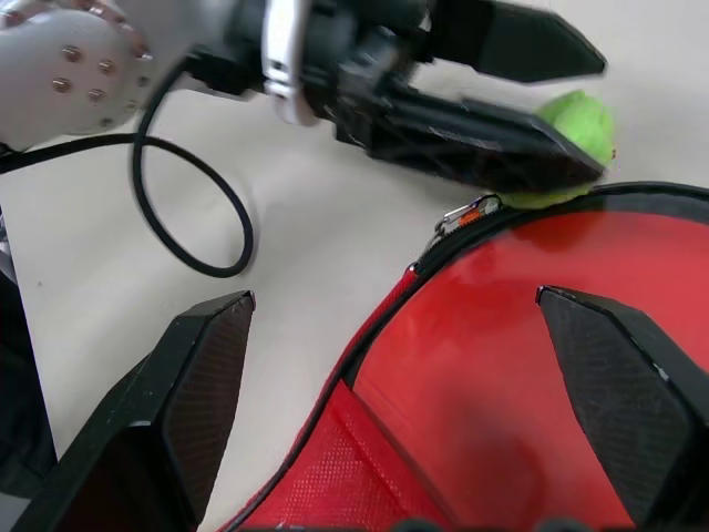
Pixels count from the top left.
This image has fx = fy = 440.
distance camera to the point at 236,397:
92 millimeters
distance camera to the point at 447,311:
169 millimeters
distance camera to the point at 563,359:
93 millimeters
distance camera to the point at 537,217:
175 millimeters
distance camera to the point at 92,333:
242 millimeters
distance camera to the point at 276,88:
156 millimeters
